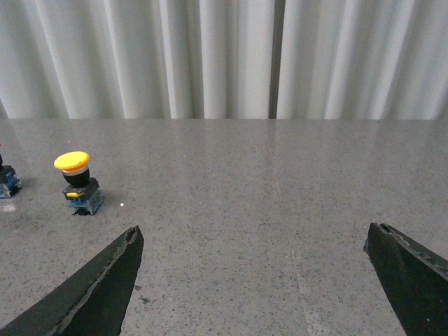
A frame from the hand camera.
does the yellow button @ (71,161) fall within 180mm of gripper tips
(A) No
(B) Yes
A

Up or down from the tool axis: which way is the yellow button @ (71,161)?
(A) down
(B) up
A

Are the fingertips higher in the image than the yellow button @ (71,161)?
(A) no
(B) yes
A

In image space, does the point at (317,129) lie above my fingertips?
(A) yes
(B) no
A

